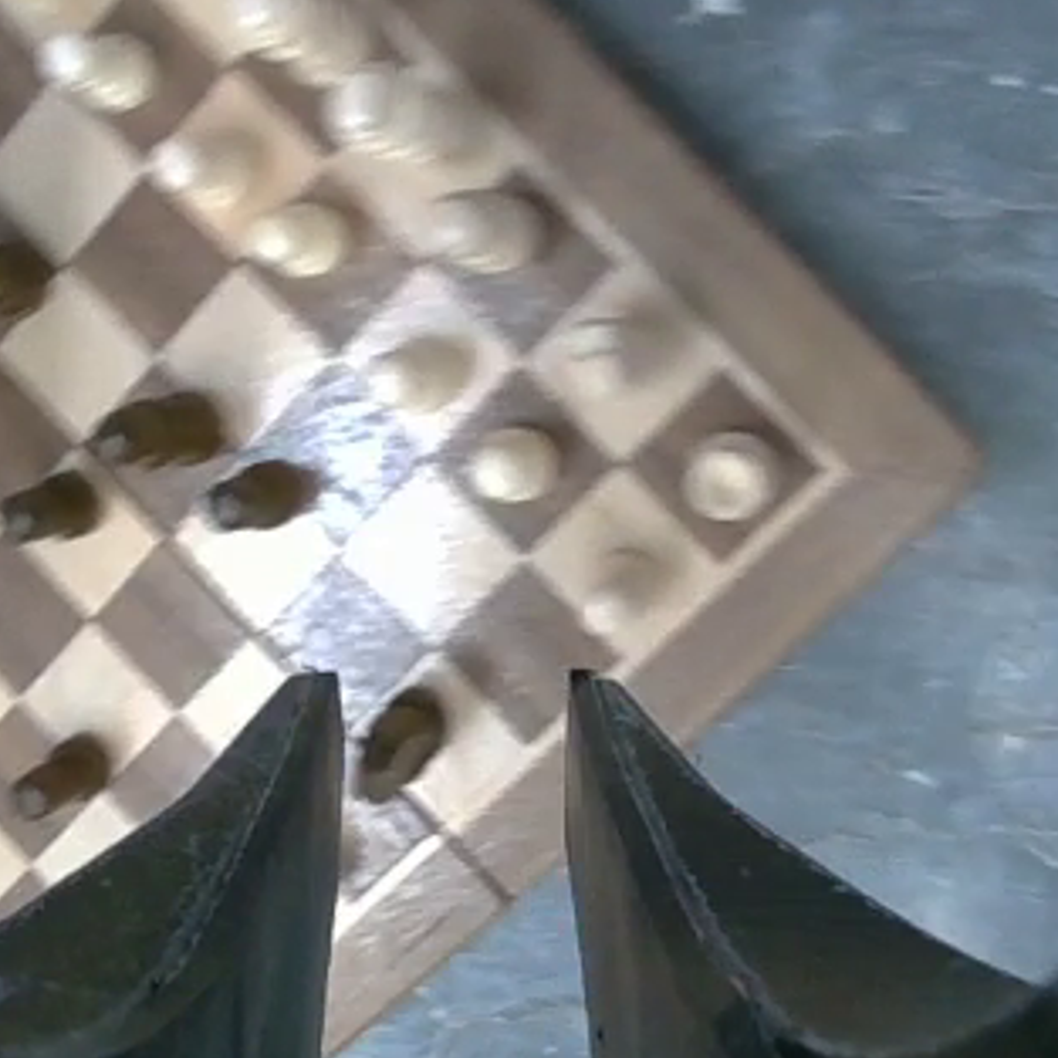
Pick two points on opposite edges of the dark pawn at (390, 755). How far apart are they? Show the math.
Actual size ≈ 2.8 cm
Endpoints: (360, 797), (435, 697)
Size in the image = √((435 - 360)² + (797 - 697)²) = 125 px
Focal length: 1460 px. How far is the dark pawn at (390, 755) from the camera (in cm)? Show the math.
Depth = focal length · actual size / size in the image = 1460 · 2.8 / 125 = 32.7 cm
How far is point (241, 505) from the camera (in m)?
0.312
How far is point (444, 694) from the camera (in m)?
0.329
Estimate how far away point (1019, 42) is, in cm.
30.6
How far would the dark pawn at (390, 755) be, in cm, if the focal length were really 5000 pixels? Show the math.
Depth = focal length · actual size / size in the image = 5000 · 2.8 / 125 = 112.0 cm
